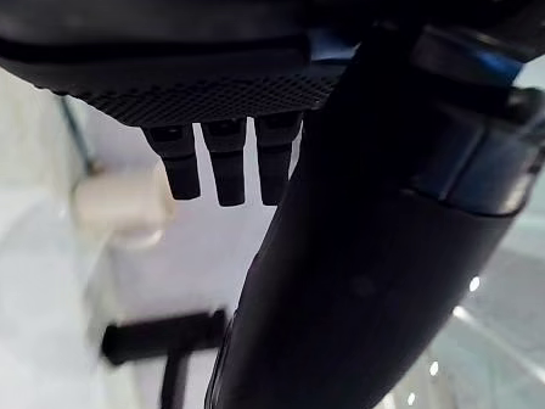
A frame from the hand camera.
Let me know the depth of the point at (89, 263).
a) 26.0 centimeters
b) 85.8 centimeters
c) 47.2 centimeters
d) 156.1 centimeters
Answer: c
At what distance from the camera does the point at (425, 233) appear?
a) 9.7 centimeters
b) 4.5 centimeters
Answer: b
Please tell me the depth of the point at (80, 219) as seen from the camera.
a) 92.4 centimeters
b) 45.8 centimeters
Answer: b
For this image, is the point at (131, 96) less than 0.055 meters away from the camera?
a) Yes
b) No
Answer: b
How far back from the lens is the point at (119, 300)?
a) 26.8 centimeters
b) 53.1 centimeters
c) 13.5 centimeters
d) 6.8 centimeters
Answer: b
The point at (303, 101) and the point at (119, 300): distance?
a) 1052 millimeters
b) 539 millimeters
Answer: b
